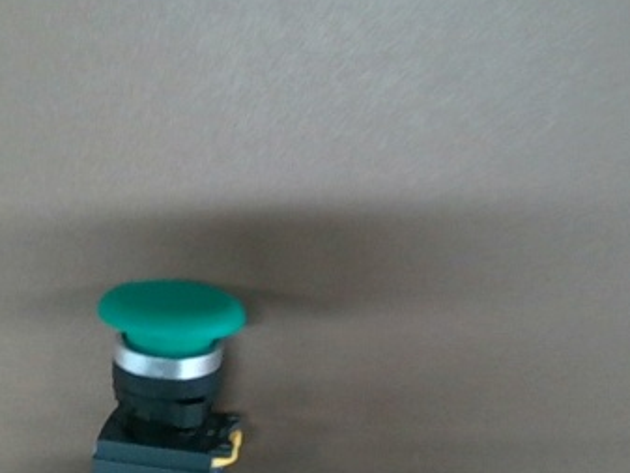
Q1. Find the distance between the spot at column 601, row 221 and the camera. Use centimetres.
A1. 20.6 centimetres

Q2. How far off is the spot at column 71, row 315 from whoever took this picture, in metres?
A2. 0.210 metres

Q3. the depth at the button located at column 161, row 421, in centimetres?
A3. 18.7 centimetres

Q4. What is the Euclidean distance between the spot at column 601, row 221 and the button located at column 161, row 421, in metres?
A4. 0.133 metres

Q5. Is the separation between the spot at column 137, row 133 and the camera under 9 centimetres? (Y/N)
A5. N

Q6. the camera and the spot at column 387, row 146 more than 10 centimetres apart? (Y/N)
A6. Y

